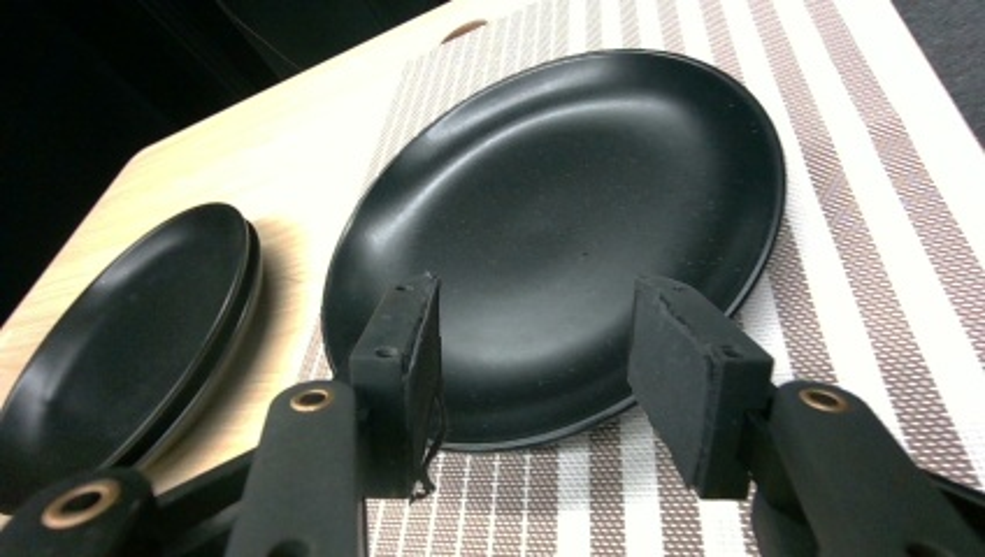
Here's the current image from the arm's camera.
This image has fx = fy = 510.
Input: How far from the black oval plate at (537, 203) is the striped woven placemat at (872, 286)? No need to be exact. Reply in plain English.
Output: They're about 14 centimeters apart.
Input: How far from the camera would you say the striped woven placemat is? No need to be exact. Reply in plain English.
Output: Roughly 16 centimeters from the viewpoint.
